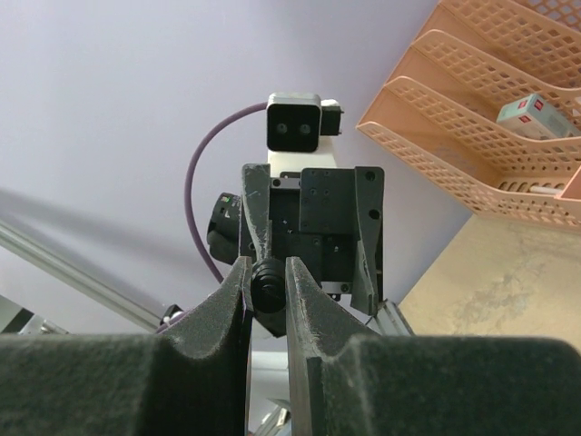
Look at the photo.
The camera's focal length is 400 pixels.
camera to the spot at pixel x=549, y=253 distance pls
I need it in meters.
0.529 m
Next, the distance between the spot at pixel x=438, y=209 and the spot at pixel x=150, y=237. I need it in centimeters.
55.7 cm
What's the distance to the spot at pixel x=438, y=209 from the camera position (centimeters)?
75.6 cm
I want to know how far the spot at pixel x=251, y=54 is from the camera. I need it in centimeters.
68.3 cm
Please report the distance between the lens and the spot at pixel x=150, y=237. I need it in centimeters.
76.0 cm
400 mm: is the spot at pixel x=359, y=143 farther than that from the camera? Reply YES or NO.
YES
